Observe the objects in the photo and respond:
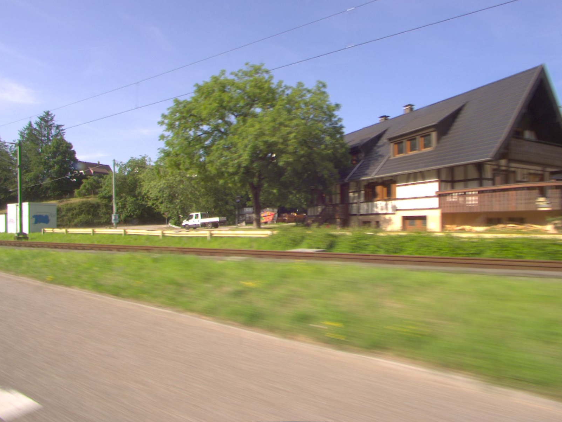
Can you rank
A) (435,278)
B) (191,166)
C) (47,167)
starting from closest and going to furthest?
1. (435,278)
2. (191,166)
3. (47,167)

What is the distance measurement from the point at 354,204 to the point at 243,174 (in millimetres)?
9034

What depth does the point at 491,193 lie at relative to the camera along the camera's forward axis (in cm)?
1731

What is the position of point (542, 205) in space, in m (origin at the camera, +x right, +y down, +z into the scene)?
(12.10, -0.24, 15.57)

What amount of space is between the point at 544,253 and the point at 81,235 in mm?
26895

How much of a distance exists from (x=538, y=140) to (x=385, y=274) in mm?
23067

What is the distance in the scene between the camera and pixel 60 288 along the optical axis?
726cm

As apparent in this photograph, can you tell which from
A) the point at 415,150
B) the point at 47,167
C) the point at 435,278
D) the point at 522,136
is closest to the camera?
the point at 435,278

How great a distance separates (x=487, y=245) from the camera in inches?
435

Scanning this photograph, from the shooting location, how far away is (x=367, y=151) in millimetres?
27956

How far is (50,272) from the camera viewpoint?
8129mm

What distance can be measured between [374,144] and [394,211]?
289 inches

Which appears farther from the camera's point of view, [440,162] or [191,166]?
[191,166]

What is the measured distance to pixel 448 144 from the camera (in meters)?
20.6

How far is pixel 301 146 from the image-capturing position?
2468 cm

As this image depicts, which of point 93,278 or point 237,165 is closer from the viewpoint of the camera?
point 93,278

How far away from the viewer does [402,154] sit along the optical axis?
24029 mm

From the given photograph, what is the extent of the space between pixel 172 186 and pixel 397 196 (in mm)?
41867

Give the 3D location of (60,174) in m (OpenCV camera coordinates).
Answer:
(-50.93, -7.97, 81.60)

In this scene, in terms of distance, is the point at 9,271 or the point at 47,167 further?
the point at 47,167

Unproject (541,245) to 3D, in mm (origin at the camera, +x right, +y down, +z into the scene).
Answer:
(7776, 1000, 10039)

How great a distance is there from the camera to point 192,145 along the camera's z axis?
1050 inches

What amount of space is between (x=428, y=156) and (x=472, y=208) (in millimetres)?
4375
